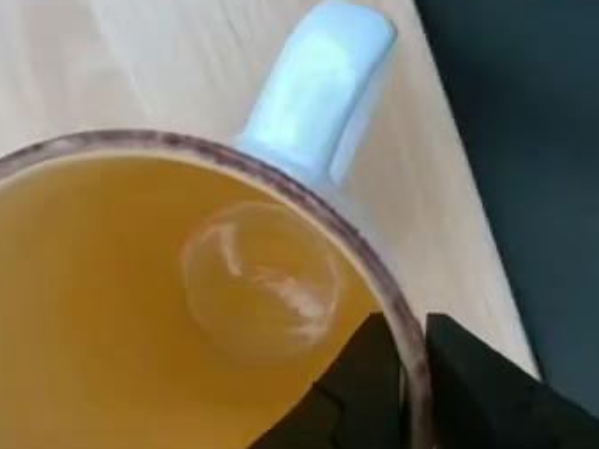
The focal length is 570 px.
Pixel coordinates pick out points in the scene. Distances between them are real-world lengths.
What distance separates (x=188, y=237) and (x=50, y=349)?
43 mm

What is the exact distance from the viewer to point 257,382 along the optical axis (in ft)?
0.507

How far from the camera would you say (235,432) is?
141mm

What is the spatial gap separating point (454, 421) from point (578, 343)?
17.0 cm

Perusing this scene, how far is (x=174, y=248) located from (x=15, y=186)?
58 mm

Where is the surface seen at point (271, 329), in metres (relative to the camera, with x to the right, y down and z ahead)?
(-0.007, 0.029, 0.160)

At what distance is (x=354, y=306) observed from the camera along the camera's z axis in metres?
0.152

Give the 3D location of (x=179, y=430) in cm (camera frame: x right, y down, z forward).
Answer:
(-2.8, 4.9, 13.9)

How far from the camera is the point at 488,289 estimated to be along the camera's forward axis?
0.611 ft

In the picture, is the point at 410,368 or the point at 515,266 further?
the point at 515,266

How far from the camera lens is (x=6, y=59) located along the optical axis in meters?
0.209

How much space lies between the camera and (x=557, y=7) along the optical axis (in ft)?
0.622

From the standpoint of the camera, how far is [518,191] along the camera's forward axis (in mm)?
209

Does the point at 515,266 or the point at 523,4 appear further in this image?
the point at 515,266

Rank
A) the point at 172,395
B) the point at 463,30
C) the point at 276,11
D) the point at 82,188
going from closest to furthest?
1. the point at 82,188
2. the point at 172,395
3. the point at 276,11
4. the point at 463,30

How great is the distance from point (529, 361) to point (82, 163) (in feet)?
0.517

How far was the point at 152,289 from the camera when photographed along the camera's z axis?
152mm
